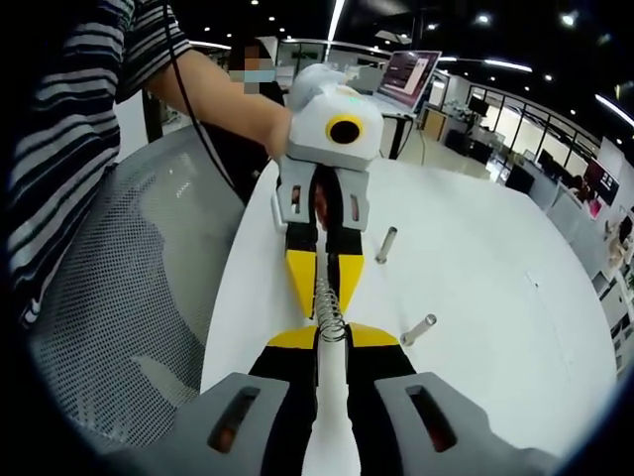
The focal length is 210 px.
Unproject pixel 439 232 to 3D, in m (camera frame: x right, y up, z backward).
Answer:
(0.219, 0.005, -0.361)

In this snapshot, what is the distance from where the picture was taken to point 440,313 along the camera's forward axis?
0.757 feet

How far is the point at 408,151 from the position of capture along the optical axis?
3063 millimetres

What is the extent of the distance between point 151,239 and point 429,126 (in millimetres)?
5068

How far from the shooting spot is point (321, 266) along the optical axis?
11.01 inches

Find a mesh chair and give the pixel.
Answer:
(120, 279)

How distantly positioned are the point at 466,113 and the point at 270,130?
5102 millimetres

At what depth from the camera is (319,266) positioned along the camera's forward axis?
279mm

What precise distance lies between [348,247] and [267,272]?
13.7 cm

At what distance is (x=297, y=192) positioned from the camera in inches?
6.60

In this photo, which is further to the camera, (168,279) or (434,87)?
(434,87)

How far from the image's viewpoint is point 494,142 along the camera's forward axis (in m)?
3.32

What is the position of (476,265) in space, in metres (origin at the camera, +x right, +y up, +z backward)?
(0.272, -0.054, -0.302)

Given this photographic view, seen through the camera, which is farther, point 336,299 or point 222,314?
point 222,314

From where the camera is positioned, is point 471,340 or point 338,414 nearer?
point 338,414

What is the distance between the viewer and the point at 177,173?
0.728 ft

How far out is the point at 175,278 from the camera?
7.83 inches

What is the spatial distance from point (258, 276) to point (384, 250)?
170 millimetres
